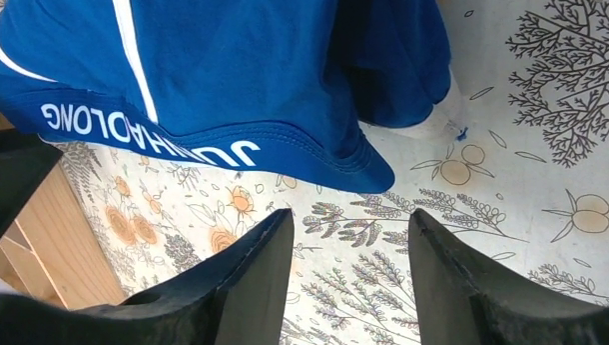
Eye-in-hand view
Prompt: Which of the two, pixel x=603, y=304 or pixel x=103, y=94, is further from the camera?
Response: pixel x=103, y=94

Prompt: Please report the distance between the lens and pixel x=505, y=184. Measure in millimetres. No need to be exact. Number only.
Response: 147

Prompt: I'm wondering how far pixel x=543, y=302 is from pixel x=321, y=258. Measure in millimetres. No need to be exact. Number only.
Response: 175

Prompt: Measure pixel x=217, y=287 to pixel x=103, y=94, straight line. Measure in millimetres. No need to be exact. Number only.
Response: 187

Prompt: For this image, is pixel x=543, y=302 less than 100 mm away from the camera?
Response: yes

